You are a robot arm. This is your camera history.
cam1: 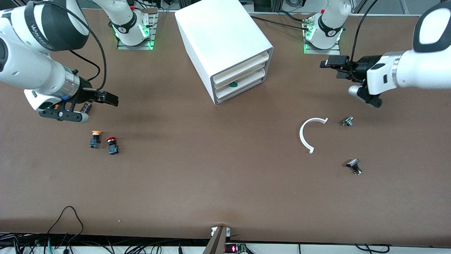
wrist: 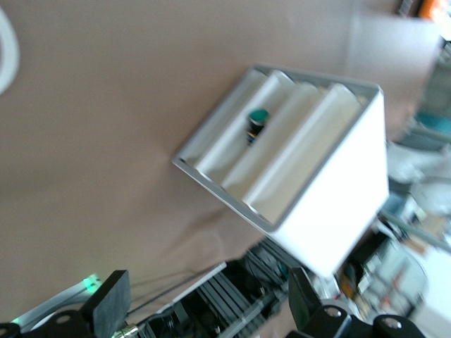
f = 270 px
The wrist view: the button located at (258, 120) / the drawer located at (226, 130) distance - 63 mm
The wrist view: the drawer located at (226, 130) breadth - 288 mm
